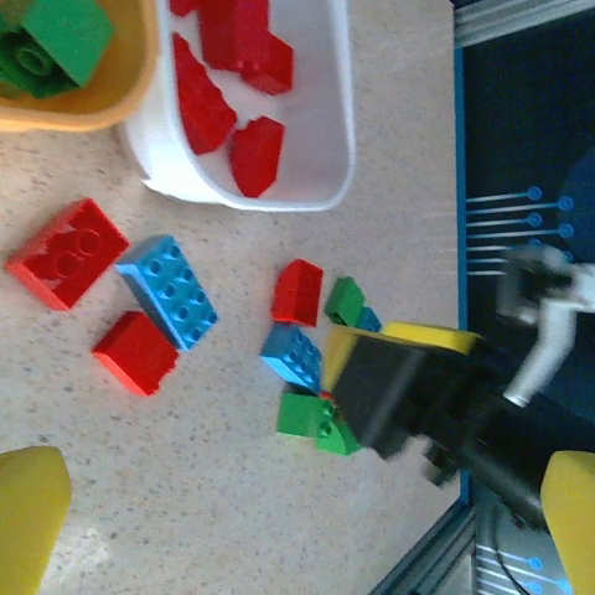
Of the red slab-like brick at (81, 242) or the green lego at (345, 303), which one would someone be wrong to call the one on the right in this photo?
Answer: the red slab-like brick
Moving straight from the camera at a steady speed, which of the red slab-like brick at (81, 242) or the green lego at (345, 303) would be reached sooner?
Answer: the red slab-like brick
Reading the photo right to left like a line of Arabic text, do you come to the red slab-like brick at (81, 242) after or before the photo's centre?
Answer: after
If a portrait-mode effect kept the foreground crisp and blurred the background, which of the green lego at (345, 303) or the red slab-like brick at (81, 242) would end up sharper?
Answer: the red slab-like brick
